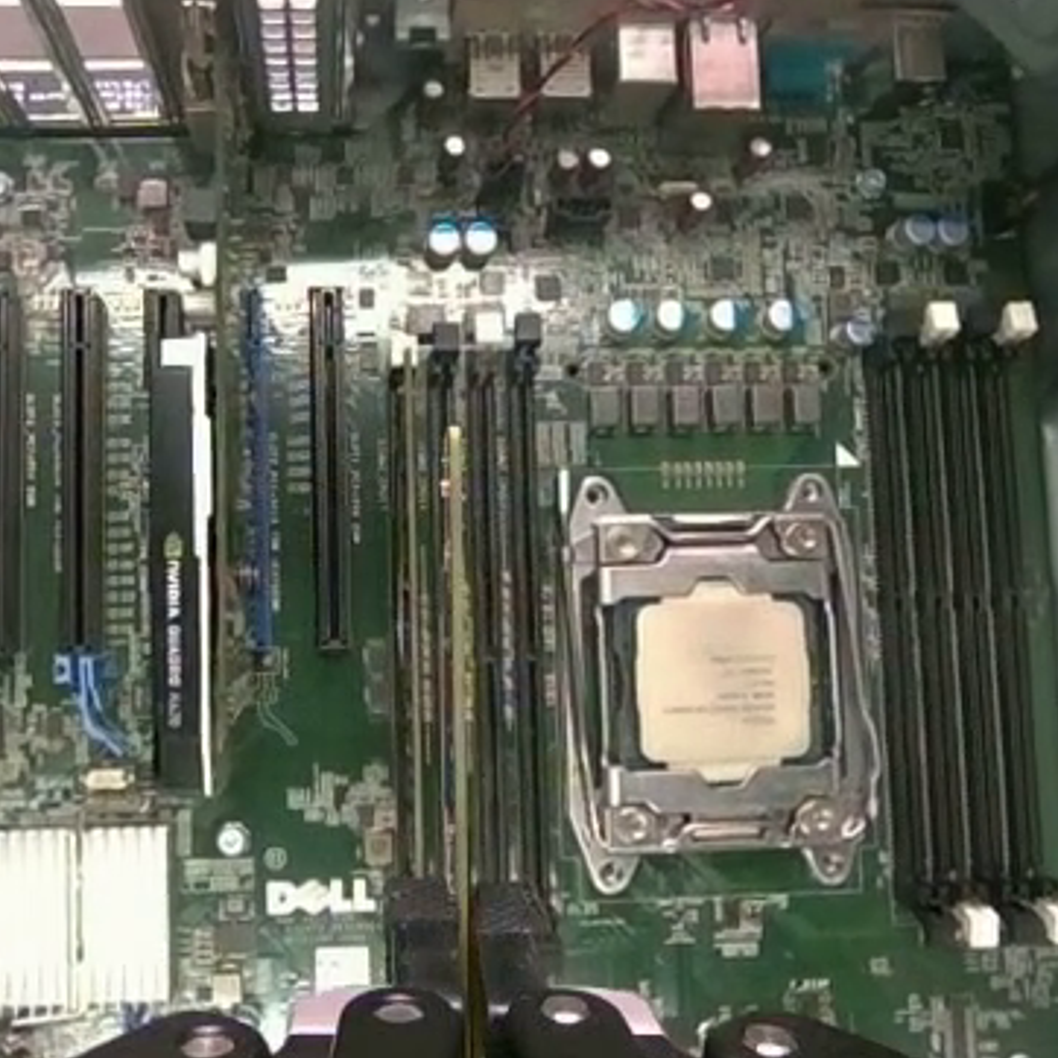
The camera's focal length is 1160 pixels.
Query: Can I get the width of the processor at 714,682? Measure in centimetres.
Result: 4.4 centimeters
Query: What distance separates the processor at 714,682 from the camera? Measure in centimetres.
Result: 28.5 centimeters
